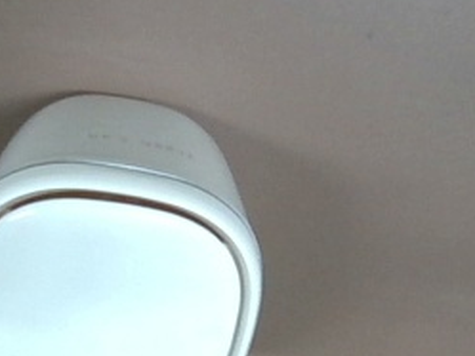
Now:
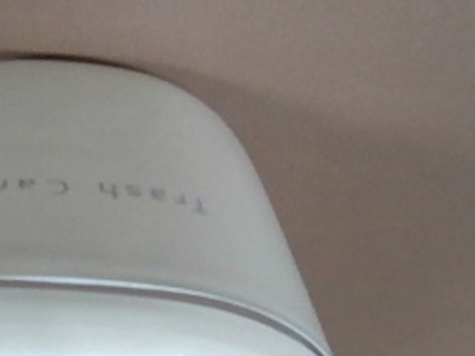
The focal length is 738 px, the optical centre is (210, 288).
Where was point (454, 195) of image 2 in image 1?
[358, 202]
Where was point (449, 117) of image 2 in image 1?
[350, 149]
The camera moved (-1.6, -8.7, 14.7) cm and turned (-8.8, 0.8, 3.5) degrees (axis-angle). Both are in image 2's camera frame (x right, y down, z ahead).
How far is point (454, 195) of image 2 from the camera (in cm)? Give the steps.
In image 1: (358, 202)
Lens distortion: small
Without the rotation = (358, 202) rotated by (8.8, -0.8, -3.5) degrees = (343, 76)
Parallax in y = 76 - 195 = -119 px
Pixels from centre = 76 - 288 = -212 px
Depth = (focal length * move down - pixels from centre * move ahead) / parallax = (738 * (-8.7) - (-212) * 14.7) / (-119) = (-6420.6 - (-3116.4)) / (-119) = -3304.2 / (-119) = 27.8 cm
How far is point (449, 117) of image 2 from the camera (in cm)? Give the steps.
In image 1: (350, 149)
Lens distortion: small
Without the rotation = (350, 149) rotated by (8.8, -0.8, -3.5) degrees = (332, 19)
Parallax in x = 332 - 449 = -117 px
Pixels from centre = 332 - 210 = 122 px
Depth = (focal length * move right - pixels from centre * move ahead) / parallax = (738 * (-1.6) - 122 * 14.7) / (-117) = (-1180.8 - 1793.4) / (-117) = -2974.2 / (-117) = 25.4 cm
